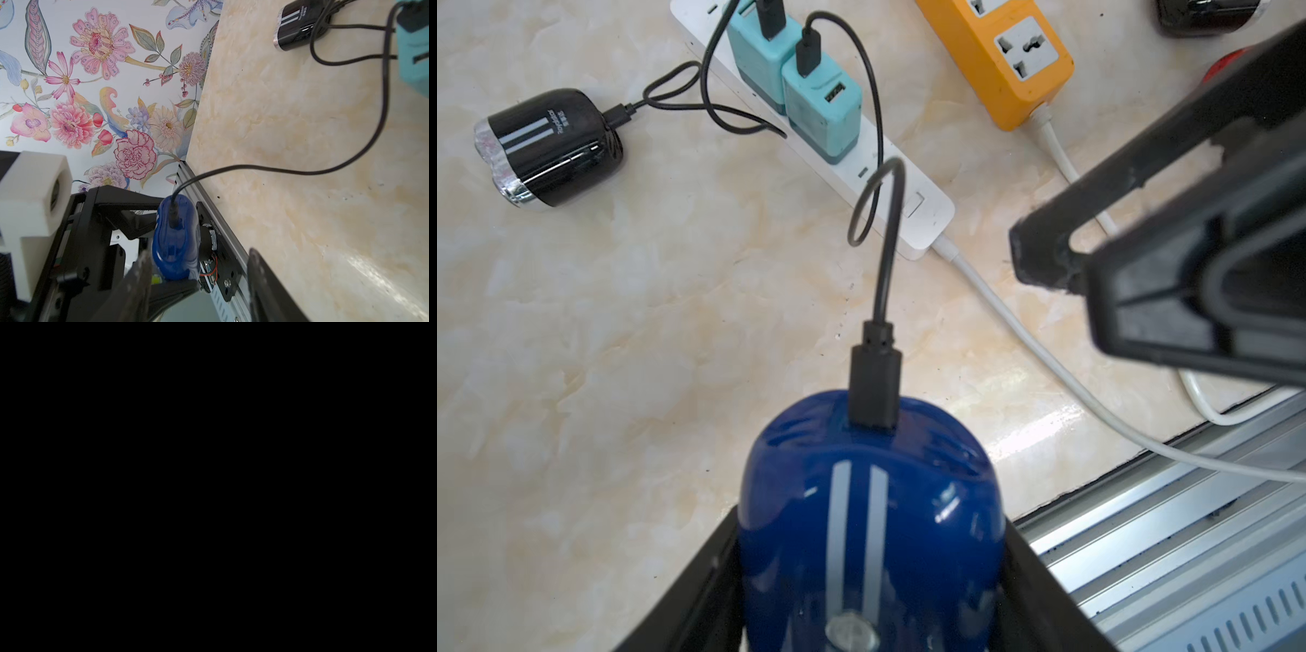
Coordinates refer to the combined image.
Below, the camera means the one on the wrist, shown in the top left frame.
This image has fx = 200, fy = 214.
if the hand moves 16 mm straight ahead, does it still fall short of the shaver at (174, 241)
yes
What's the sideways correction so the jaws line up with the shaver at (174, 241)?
17 mm left
